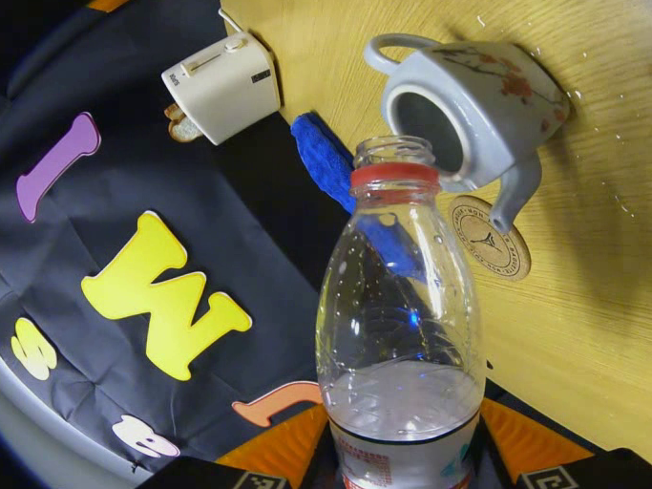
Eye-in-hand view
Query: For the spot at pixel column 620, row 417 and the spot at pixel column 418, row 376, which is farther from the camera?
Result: My answer is the spot at pixel column 620, row 417.
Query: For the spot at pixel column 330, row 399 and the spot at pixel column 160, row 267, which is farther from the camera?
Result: My answer is the spot at pixel column 160, row 267.
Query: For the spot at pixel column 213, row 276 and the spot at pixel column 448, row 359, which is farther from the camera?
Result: My answer is the spot at pixel column 213, row 276.
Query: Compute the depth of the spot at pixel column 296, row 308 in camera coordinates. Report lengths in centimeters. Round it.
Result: About 60 centimeters from the camera.
